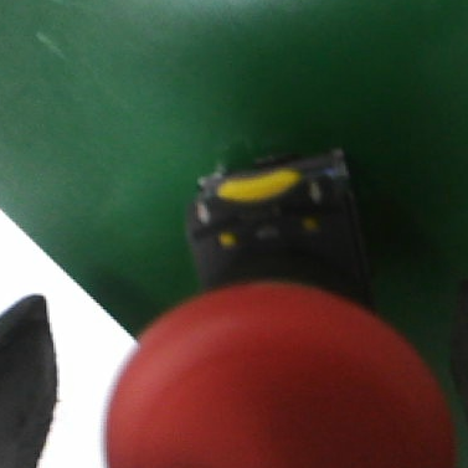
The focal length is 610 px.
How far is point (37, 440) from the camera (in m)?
0.106
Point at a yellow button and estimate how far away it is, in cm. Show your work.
Pixel: (253, 189)
Edges: (219, 195), (301, 179)
Span in the image = sqrt((301 - 219)^2 + (195 - 179)^2) = 84 px
Actual span ≈ 1.6 cm
Distance = focal length * actual span / span in the image = 610 * 1.6 / 84 = 11.6 cm
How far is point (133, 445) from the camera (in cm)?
9.0
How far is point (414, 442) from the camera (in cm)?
8.7
